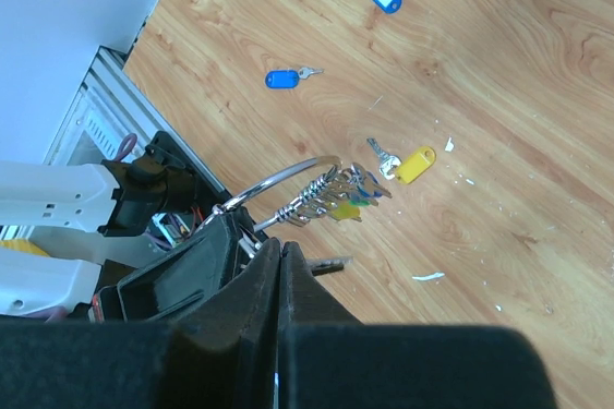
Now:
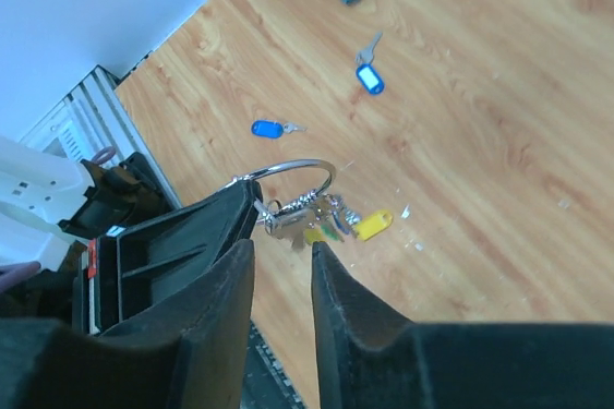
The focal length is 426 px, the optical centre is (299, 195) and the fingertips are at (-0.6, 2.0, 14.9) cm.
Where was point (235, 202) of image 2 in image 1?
[219, 242]
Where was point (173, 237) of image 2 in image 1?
[173, 278]
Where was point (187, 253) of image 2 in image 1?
[187, 300]
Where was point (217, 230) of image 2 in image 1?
[209, 275]
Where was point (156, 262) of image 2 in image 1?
[163, 310]
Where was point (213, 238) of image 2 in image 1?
[207, 283]
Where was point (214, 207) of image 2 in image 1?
[201, 247]
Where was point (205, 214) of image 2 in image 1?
[195, 254]
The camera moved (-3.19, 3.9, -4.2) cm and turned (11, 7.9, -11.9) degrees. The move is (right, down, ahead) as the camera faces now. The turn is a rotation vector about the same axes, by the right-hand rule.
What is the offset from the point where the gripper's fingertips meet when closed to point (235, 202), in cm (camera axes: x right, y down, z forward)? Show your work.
In image 1: (219, 242)
Lens distortion: small
Without the rotation = (219, 242) rotated by (-11, -7.9, 11.9) degrees = (134, 305)
Shift in y = 305 - 202 = 103 px
Pixels from centre = 305 - 195 = 110 px
Depth = (focal length × move down - pixels from centre × move ahead) / shift = (426 × 3.9 - 110 × (-4.2)) / 103 = (1661.4 - (-462)) / 103 = 2123.4 / 103 = 20.6 cm
Right of the camera = (x - centre x) × depth / focal length = (235 - 299) × 20.6 / 426 = -3.1 cm
Down from the camera = (y - centre y) × depth / focal length = (202 - 195) × 20.6 / 426 = 0.3 cm
Offset = (right, down, depth) - fingertips = (-3.1, 0.3, 20.6) - (-0.6, 2.0, 14.9) = (-2.5, -1.7, 5.7) cm
Between the fingers? no
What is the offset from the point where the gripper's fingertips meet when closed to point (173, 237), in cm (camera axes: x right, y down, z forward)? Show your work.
In image 1: (173, 278)
Lens distortion: small
Without the rotation = (173, 278) rotated by (-11, -7.9, 11.9) degrees = (72, 336)
Shift in x = 72 - 173 = -101 px
Pixels from centre = 72 - 299 = -227 px
Depth = (focal length × move right - pixels from centre × move ahead) / shift = (426 × (-3.19) - (-227) × (-4.2)) / (-101) = (-1358.94 - 953.4) / (-101) = -2312.34 / (-101) = 22.9 cm
Right of the camera = (x - centre x) × depth / focal length = (173 - 299) × 22.9 / 426 = -6.8 cm
Down from the camera = (y - centre y) × depth / focal length = (237 - 195) × 22.9 / 426 = 2.3 cm
Offset = (right, down, depth) - fingertips = (-6.8, 2.3, 22.9) - (-0.6, 2.0, 14.9) = (-6.2, 0.3, 8.0) cm
Between the fingers? no
